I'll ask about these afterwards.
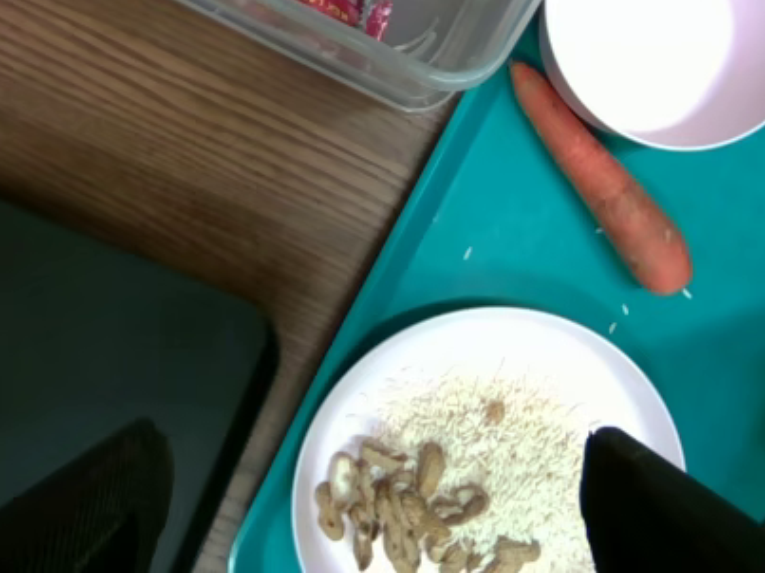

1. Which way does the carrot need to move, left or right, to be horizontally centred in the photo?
Left.
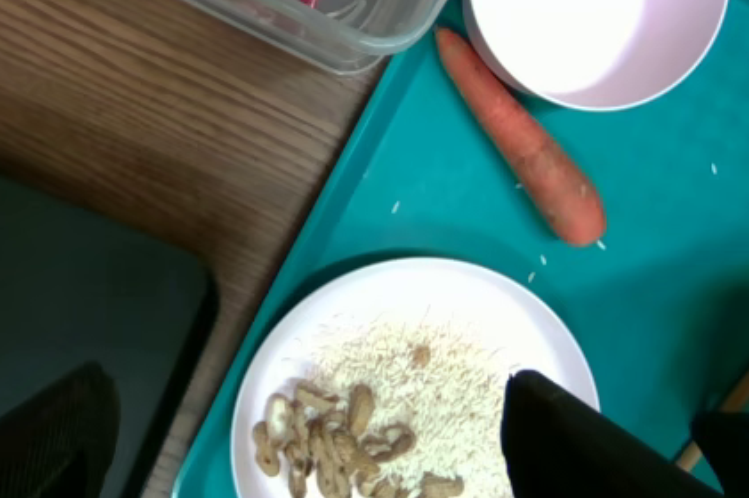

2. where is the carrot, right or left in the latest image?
Right.
